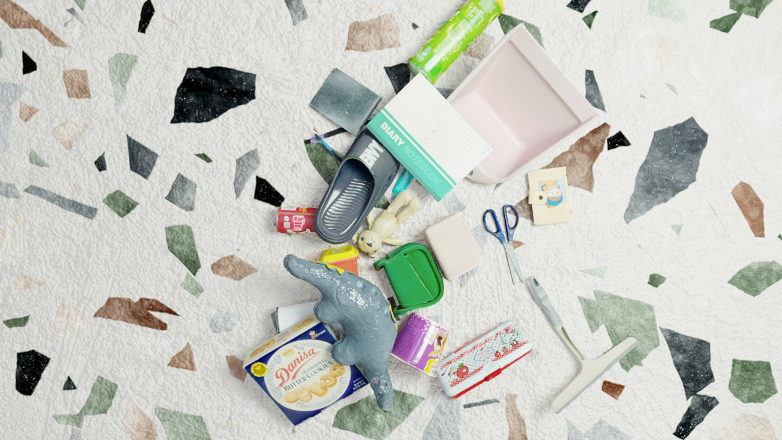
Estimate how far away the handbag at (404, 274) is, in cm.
113.1
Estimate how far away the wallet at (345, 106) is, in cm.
113.8
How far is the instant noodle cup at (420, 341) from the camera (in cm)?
112.0
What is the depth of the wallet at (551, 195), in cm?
116.0
